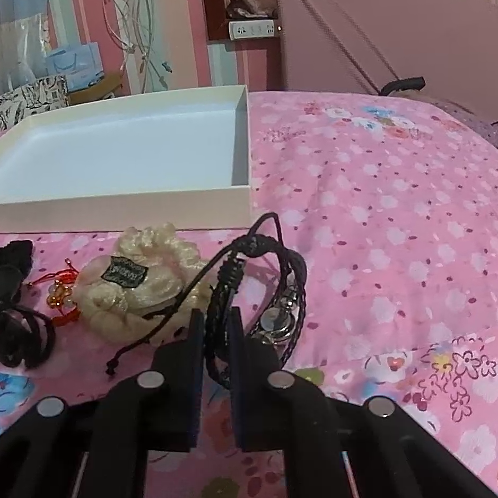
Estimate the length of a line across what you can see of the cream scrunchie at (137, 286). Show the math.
Real size ≈ 6.5 cm
Edge pixels: (92, 329), (175, 230)
Apparent size = √((175 − 92)² + (329 − 230)²) = 129 px
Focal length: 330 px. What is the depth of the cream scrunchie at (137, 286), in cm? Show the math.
Depth = focal length × real size / apparent size = 330 × 6.5 / 129 = 16.6 cm
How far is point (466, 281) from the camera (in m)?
0.156
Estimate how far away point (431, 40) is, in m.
0.760
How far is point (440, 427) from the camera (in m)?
0.099
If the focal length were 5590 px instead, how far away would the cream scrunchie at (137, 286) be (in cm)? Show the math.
Depth = focal length × real size / apparent size = 5590 × 6.5 / 129 = 281.7 cm
